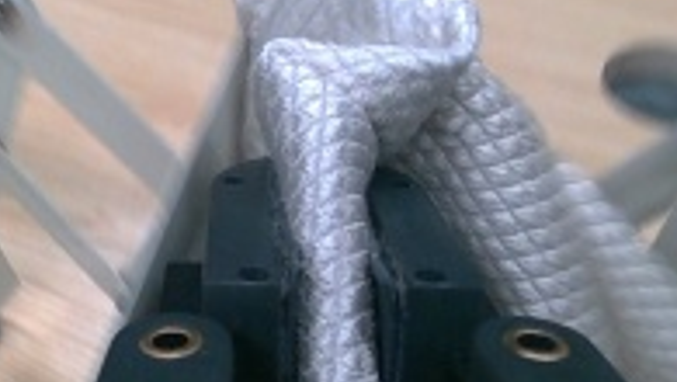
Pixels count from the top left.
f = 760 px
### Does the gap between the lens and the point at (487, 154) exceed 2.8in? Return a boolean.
True

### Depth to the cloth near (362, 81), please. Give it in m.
Approx. 0.103m

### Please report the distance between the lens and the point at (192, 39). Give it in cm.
Approx. 34.5cm

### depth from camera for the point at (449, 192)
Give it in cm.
Approx. 10.7cm

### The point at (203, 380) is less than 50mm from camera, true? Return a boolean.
False

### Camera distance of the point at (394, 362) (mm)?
Approx. 79mm

